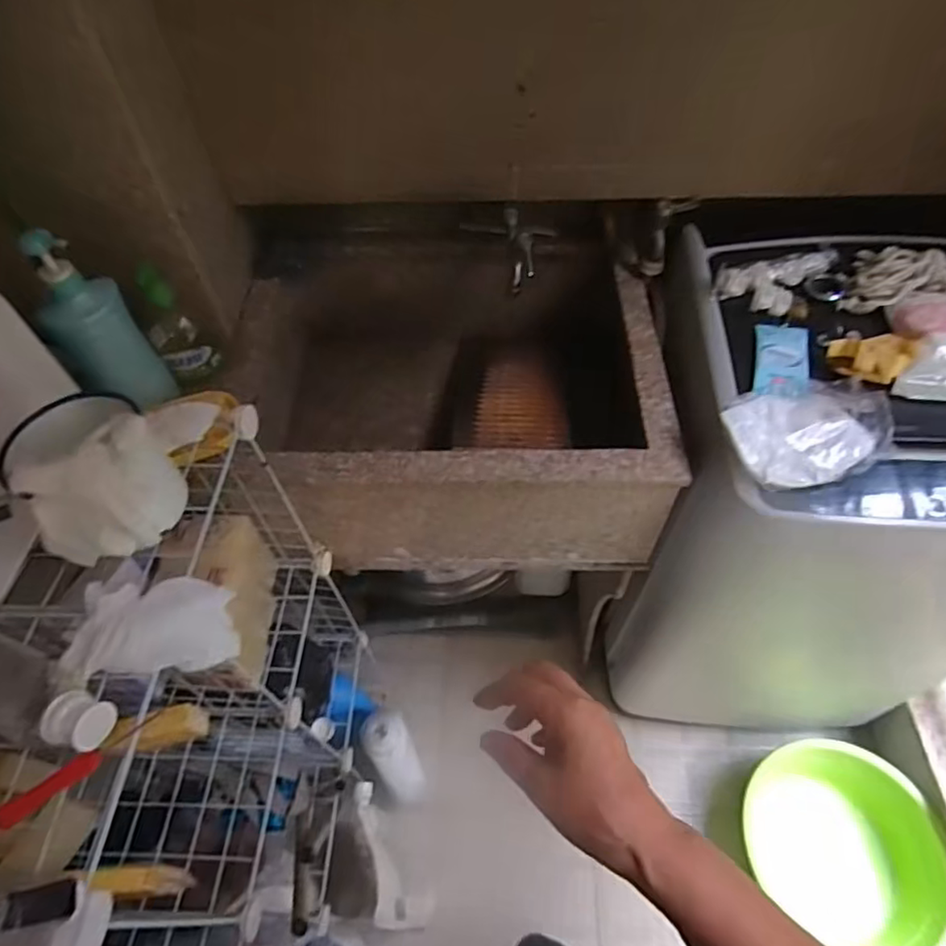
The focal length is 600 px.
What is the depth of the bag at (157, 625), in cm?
48.2
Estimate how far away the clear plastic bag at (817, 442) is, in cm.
64.9
